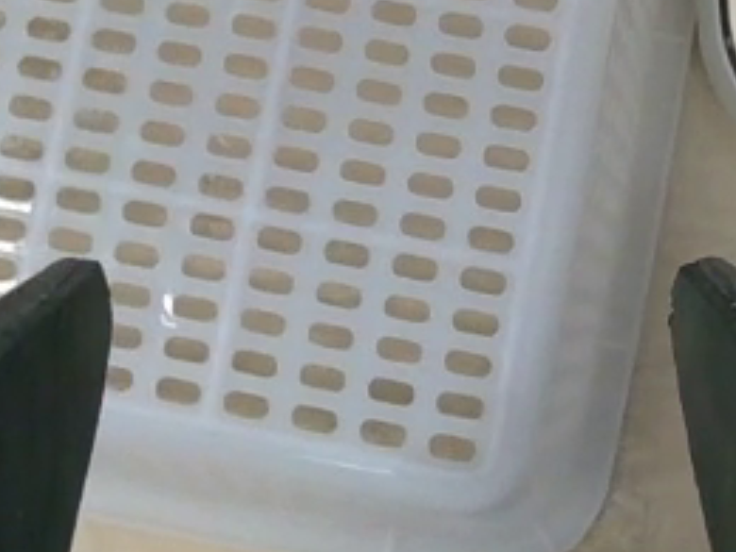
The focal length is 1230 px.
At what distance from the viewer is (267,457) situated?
28.0cm

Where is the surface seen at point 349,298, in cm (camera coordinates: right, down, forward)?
(-0.4, 0.5, 28.4)

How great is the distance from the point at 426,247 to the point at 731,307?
0.158 metres

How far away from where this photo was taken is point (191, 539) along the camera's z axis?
0.385m

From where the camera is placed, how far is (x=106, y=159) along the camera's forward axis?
283 millimetres

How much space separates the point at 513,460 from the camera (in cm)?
27.9

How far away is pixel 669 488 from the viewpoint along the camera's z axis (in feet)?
1.245

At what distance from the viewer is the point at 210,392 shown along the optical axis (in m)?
0.280

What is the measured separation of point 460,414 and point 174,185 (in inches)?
3.28

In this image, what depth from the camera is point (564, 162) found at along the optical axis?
280 mm

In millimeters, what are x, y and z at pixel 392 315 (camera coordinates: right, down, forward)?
(6, 9, 284)

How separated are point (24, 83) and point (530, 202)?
12.0cm

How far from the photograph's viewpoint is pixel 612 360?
377 mm

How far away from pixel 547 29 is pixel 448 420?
92mm

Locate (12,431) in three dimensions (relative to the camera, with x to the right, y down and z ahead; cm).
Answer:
(-3.2, 1.4, 11.3)

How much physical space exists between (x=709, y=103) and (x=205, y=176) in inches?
6.90

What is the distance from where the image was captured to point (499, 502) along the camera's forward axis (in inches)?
11.10
